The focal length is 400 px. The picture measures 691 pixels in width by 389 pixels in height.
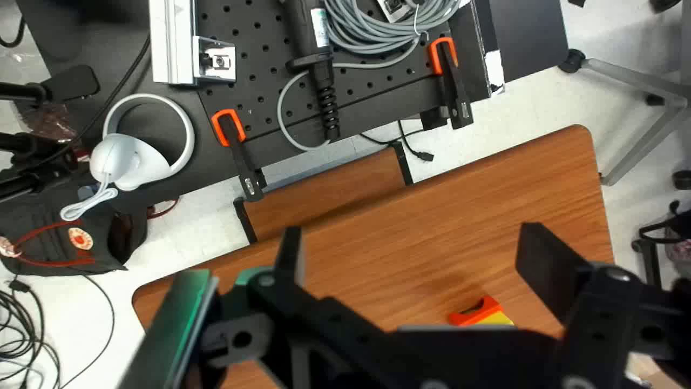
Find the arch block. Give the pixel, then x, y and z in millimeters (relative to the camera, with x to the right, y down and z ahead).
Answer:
[479, 312], at (174, 151, 517)

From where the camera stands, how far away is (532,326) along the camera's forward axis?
565mm

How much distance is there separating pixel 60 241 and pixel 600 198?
123.2 cm

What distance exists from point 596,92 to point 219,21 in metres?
1.48

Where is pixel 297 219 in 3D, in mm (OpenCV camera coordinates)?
(-155, 72, 1244)

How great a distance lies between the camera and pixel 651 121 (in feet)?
4.98

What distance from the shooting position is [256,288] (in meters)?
0.11

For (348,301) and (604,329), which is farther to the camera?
(348,301)

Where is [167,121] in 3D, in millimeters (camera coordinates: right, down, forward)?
(-208, -86, 461)

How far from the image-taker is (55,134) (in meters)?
0.48

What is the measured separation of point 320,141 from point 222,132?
0.12 meters

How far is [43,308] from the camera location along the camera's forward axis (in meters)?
1.25

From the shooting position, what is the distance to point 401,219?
19.58 inches

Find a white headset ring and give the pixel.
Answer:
(143, 156)

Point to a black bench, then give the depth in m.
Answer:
(259, 71), 0.462 m

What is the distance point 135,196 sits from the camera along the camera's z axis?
470 millimetres

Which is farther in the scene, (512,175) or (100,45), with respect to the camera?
(512,175)

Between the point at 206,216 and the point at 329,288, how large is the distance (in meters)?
0.91

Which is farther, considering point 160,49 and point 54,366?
point 54,366

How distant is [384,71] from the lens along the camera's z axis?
0.48 meters
